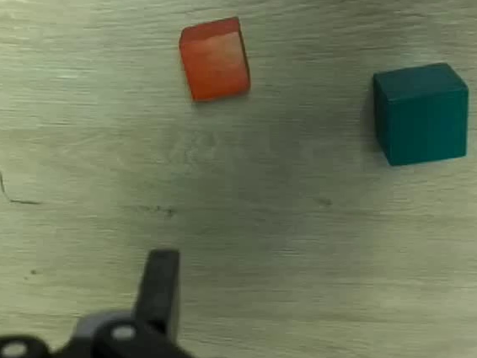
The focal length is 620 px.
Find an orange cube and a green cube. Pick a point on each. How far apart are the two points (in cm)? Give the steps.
Orange cube: at (216, 61), depth ≈ 40.3 cm
Green cube: at (422, 117), depth ≈ 38.9 cm
Offset in the image plane ≈ 13.6 cm
Depth offset = 40.3 − 38.9 = 1.4 cm
Straight-line distance = √(offset in the image plane² + depth offset²) = √(13.6² + 1.4²) = 13.7 cm
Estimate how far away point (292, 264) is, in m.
0.515
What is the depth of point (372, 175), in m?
0.469
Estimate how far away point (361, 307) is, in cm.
53.9
